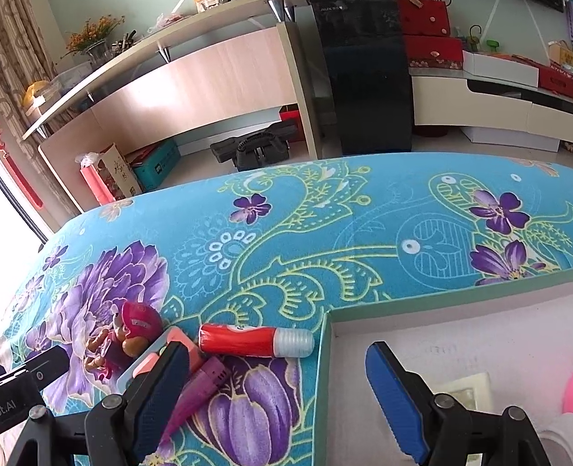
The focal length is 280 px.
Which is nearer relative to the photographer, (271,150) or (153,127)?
(271,150)

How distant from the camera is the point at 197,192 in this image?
0.342m

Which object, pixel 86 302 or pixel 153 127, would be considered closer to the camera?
pixel 86 302

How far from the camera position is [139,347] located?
17.3 centimetres

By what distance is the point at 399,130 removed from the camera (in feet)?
3.525

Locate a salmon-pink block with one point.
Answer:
[184,339]

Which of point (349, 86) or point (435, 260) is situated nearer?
point (435, 260)

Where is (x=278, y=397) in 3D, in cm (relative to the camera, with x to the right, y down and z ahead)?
(-0.4, 10.0, 14.9)

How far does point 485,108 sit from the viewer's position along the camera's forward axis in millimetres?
918

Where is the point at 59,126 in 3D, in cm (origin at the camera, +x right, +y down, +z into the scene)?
(-124.5, -66.0, 108.9)

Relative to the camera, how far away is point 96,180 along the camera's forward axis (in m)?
1.125

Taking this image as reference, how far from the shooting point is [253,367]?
169 mm

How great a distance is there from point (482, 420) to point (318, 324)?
0.430 ft

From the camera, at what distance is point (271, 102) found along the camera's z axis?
4.077 feet

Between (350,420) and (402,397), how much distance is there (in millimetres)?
74

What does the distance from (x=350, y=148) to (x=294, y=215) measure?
1.018m

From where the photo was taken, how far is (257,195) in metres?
0.294

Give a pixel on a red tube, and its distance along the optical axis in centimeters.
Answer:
(252,340), 16.3 centimeters

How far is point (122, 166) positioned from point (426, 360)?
1510 mm
